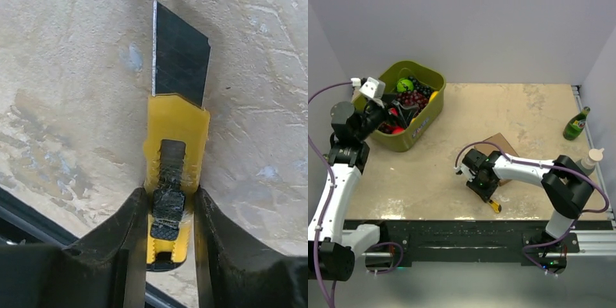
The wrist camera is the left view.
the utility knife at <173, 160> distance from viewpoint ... 123 mm
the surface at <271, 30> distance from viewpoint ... 94 mm
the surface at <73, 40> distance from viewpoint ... 106 mm
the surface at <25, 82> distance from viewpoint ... 121 mm
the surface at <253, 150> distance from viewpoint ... 128 mm
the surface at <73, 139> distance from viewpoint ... 138 mm
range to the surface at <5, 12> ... 103 mm
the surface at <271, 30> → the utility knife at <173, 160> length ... 58 mm
